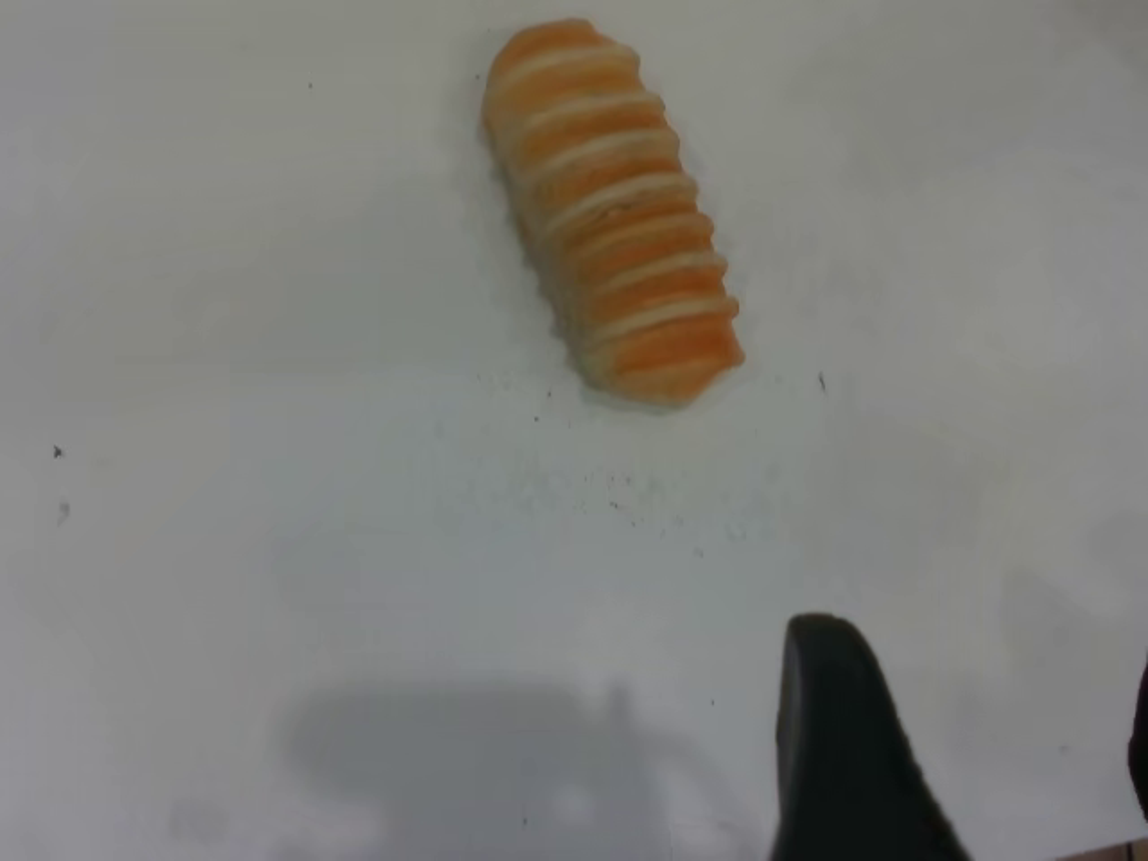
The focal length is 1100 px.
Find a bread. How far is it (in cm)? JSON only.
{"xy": [616, 232], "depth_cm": 37.5}
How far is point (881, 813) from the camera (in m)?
0.09
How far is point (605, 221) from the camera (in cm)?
37.7
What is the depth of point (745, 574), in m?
0.39
